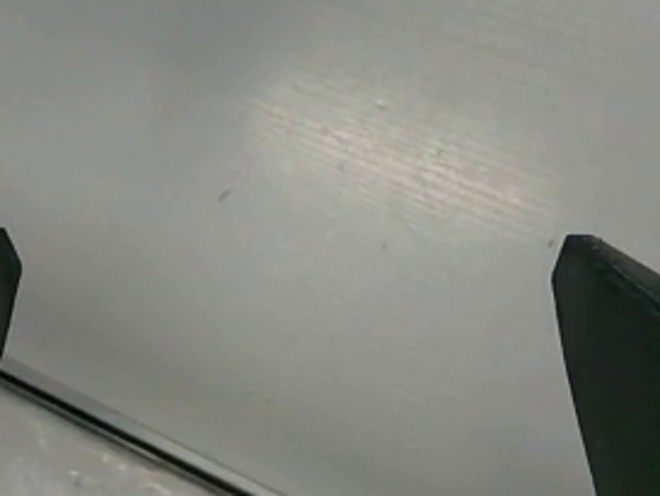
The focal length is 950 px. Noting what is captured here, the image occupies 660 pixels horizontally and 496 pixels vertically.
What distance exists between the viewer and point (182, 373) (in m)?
0.430

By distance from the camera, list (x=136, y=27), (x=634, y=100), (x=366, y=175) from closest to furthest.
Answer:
(x=634, y=100) → (x=366, y=175) → (x=136, y=27)

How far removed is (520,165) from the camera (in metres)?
0.389

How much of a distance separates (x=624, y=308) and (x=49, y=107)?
394 mm

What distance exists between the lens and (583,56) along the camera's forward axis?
0.384 metres

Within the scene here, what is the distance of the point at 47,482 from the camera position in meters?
0.442

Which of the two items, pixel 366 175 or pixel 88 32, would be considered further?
pixel 88 32

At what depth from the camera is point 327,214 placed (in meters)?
0.414

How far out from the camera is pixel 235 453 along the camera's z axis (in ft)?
1.375

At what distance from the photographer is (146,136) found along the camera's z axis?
446mm

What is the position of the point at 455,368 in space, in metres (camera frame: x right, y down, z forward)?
(0.051, 0.048, 0.391)

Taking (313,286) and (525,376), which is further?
(313,286)

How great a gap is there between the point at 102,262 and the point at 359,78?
148mm

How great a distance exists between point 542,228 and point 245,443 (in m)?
0.156

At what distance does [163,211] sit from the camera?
17.30 inches

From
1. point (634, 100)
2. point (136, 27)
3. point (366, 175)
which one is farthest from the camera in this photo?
point (136, 27)

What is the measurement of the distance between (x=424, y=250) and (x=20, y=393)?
0.203 meters

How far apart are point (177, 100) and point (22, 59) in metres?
0.093

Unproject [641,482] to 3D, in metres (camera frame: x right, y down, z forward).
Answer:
(0.036, 0.027, 0.115)

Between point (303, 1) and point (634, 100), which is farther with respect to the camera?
point (303, 1)

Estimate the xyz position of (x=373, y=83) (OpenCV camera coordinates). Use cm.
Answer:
(1.9, -7.2, 41.2)

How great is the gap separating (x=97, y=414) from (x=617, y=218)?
24.5 centimetres

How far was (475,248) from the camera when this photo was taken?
39.2cm
